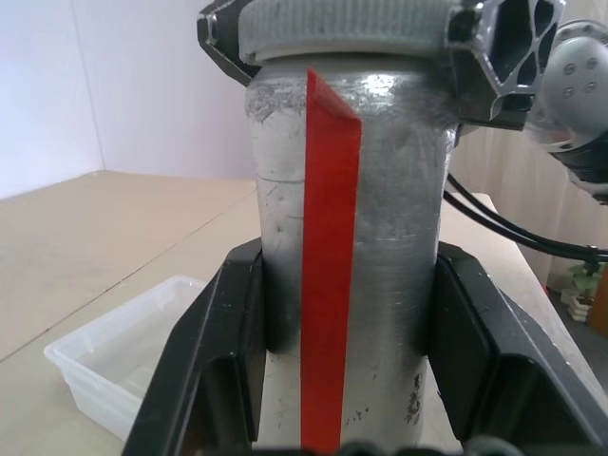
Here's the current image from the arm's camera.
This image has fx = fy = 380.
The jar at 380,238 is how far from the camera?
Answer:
Approximately 6.9 centimeters.
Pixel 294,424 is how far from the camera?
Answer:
Approximately 8.7 centimeters.
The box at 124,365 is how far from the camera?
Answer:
Approximately 25.9 centimeters.
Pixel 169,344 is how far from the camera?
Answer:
Approximately 6.3 centimeters.
